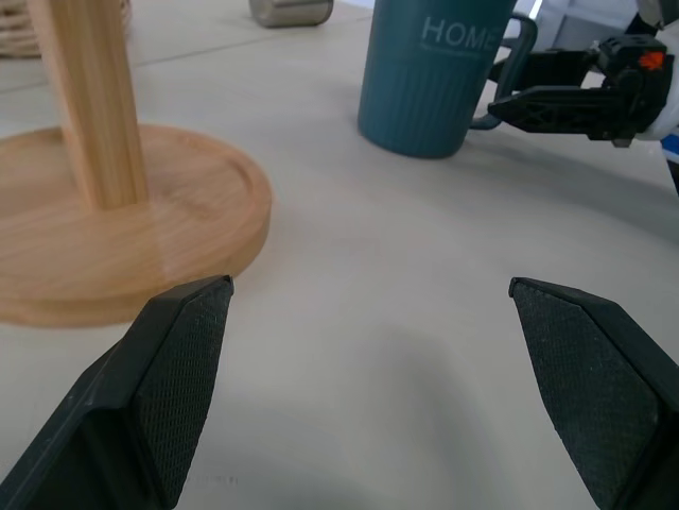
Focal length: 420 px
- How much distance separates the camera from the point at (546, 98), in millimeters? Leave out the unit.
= 248
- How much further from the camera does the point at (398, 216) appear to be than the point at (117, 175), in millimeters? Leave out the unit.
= 52
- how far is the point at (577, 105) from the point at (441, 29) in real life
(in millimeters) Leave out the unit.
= 98
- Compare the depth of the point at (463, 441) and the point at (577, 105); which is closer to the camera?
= point at (463, 441)
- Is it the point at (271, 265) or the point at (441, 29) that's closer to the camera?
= point at (271, 265)
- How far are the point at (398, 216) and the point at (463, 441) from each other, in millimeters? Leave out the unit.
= 114
